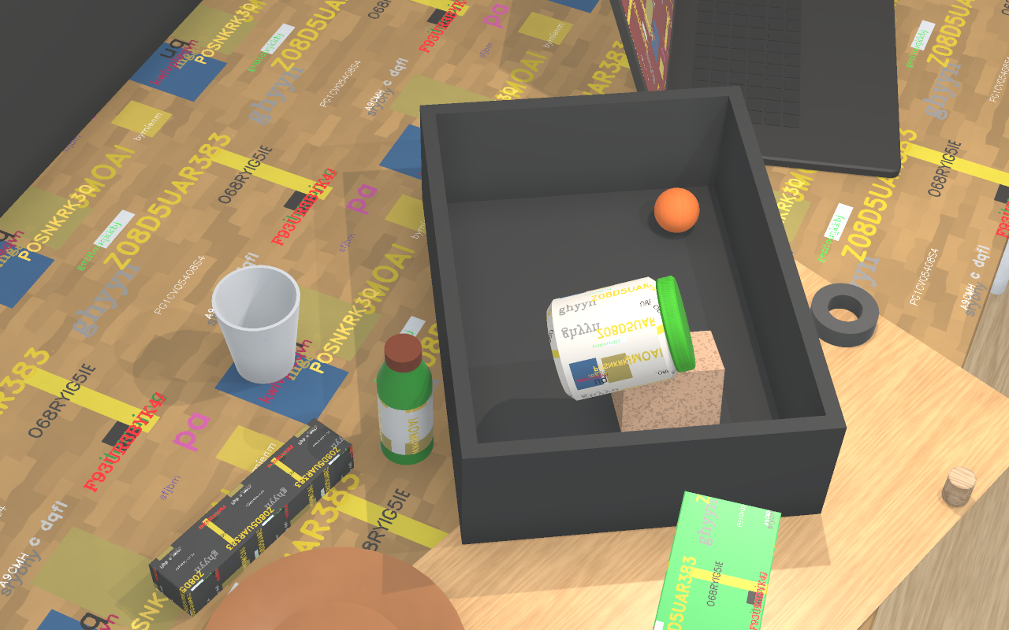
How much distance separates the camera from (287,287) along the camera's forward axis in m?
1.41

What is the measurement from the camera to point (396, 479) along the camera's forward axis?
1.37m

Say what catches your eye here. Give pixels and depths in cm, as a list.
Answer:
- jar (619,337): 127.5 cm
- cup (258,309): 143.6 cm

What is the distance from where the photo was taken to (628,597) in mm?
1295

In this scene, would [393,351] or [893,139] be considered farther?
[893,139]

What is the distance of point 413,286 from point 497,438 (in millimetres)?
195

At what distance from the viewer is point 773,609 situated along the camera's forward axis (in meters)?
1.29

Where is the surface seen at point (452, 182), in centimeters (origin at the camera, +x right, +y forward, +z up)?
(-5.0, 155.2, 12.7)

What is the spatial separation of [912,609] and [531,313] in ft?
2.76

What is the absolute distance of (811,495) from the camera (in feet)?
4.36

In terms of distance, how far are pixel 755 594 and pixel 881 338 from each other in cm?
51.0

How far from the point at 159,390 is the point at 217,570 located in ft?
0.71

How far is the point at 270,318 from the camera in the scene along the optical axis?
1444 millimetres

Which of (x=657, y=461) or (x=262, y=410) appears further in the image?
(x=262, y=410)

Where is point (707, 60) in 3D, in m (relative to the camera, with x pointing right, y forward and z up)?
(0.214, 1.708, 0.268)

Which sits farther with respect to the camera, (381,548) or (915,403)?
(915,403)

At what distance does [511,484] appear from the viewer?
126.6 centimetres

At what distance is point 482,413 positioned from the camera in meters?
1.41
